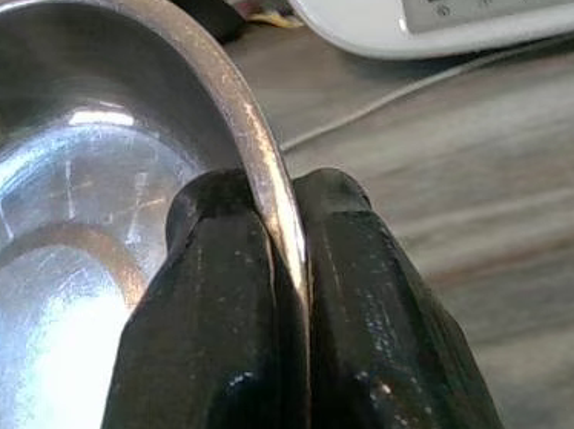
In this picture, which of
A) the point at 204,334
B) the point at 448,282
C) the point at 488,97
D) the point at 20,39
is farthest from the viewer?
the point at 488,97

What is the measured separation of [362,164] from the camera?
1.005 feet

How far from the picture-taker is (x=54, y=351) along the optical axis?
5.63 inches

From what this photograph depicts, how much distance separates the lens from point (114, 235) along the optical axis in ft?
0.476

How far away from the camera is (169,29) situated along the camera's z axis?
0.341 ft

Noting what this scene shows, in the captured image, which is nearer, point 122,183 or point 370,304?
point 370,304

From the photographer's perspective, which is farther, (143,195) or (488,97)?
(488,97)

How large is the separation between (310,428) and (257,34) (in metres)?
0.516

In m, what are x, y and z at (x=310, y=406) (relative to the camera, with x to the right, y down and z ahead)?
(0.002, 0.021, 0.071)

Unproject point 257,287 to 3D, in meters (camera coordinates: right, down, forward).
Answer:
(-0.003, 0.008, 0.068)

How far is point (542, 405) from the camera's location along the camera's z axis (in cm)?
17.4

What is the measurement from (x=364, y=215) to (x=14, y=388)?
4.22 inches

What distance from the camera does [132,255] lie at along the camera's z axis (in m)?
0.140

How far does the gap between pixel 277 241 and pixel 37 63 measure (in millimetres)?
100

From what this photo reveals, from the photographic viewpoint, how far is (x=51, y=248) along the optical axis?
0.154 metres

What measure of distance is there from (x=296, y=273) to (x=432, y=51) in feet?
1.042

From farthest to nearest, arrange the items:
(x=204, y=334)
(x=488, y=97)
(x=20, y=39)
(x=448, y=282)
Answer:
(x=488, y=97) > (x=448, y=282) > (x=20, y=39) > (x=204, y=334)

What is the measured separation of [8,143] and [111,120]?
0.117 feet

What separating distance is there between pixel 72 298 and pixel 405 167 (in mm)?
187

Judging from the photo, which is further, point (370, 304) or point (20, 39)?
point (20, 39)

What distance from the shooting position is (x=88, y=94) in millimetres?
153

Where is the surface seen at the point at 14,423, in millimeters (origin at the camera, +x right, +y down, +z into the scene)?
(-63, 49, 144)

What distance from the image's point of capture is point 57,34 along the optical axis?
0.443 ft
